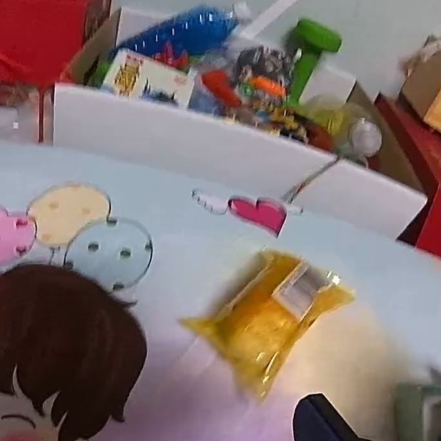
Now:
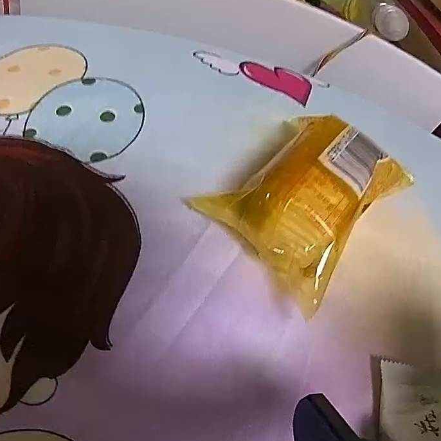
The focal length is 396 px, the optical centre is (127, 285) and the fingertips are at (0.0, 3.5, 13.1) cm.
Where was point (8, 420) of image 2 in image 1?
out of view
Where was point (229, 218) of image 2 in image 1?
[209, 335]
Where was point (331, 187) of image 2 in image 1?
[279, 314]
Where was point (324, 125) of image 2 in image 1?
[280, 267]
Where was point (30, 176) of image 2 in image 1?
[70, 299]
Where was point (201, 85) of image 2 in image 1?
[196, 224]
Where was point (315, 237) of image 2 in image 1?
[265, 349]
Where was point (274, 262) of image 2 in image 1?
[238, 366]
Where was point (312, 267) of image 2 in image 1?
[263, 370]
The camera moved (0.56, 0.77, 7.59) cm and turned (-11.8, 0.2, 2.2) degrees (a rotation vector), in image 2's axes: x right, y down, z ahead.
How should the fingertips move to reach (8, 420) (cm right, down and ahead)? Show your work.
In image 1: out of view, so can't triangulate
Depth: about 12.5 cm
Right of the camera: about -4.0 cm
Down from the camera: about 4.6 cm
Offset = (right, down, depth) - fingertips = (-4.0, 4.6, 12.5) - (0.0, 3.5, 13.1) = (-4.0, 1.1, -0.6) cm
Between the fingers? maybe
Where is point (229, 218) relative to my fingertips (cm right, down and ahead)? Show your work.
In image 1: (209, 335)
Lens distortion: too large to triangulate
Depth: about 15.9 cm
Right of the camera: about 4.2 cm
Down from the camera: about -2.8 cm
Offset = (right, down, depth) - fingertips = (4.2, -2.8, 15.9) - (0.0, 3.5, 13.1) = (4.2, -6.3, 2.8) cm
Between the fingers? no
